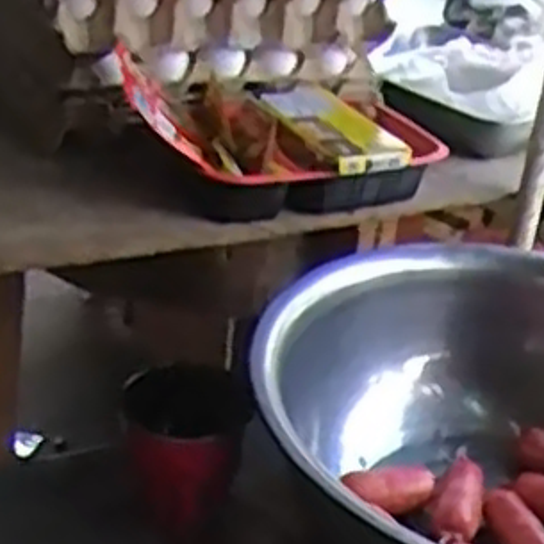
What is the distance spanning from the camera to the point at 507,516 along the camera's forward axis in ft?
2.511

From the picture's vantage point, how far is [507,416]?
86.1 centimetres

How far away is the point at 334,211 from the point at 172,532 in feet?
0.919

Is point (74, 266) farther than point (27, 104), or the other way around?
point (27, 104)

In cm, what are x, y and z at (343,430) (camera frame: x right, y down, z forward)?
(4.9, 11.0, 79.4)

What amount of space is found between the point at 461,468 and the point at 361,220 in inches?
8.40

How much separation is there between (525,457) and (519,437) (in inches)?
0.60

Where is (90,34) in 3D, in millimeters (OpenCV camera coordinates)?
(-138, -181, 903)

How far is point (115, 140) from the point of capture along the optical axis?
91.0 cm

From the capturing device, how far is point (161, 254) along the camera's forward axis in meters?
0.824

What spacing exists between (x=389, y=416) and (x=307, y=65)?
0.326 m

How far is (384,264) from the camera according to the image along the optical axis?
0.847 metres

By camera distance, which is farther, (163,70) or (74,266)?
(163,70)

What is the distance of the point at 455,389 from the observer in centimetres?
85.7

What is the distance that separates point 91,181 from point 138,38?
121 mm

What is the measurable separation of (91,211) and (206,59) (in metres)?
0.183

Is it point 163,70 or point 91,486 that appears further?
point 163,70

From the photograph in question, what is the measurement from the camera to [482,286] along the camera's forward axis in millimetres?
852

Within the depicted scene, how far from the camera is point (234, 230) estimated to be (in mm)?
855

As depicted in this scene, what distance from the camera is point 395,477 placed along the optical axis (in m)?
0.785

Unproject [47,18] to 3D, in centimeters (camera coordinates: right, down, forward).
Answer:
(-17.1, -19.4, 91.2)
